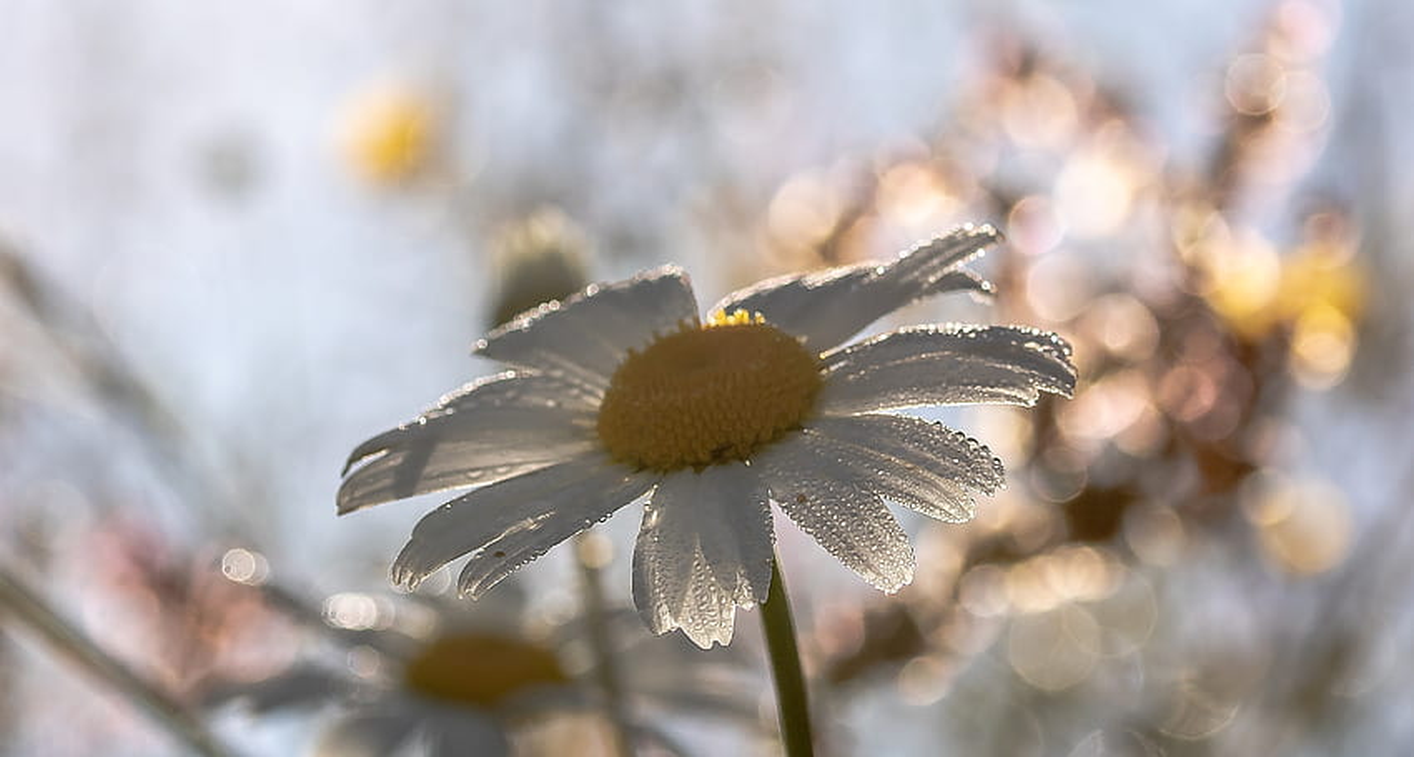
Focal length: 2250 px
how big is the pollen disc at column 707, row 395 lengthwise
I need it in inches. Just the number. Answer: 0.5
I'd like to know the width of the yellow blurred blossom at column 388, row 133. I need it in inches. Just the number. Answer: 0.6
How far is the white petal at column 864, row 288 from where the picture was taken? I need it in inches. Just the number. Answer: 4.8
Report the depth value at the pollen disc at column 707, row 395. I need it in inches. Just the number. Answer: 4.6
